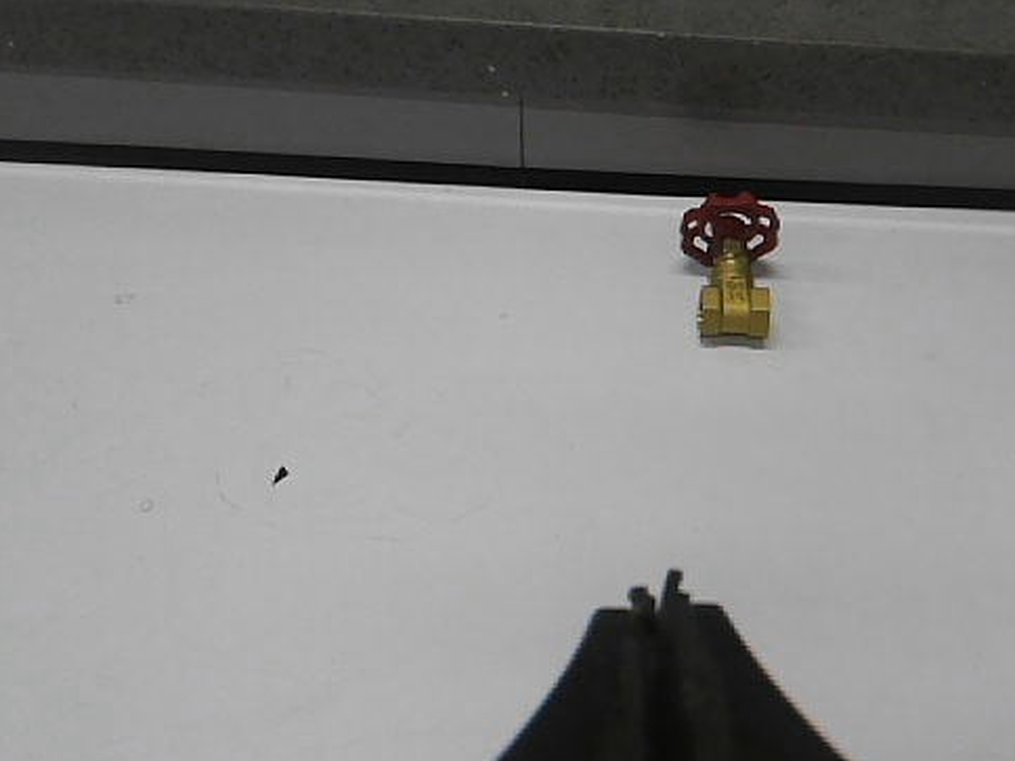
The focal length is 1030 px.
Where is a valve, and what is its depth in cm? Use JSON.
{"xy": [726, 231], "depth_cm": 52.8}
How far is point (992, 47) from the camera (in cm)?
54.1
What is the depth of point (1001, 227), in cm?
59.5
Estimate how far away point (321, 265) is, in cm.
53.6
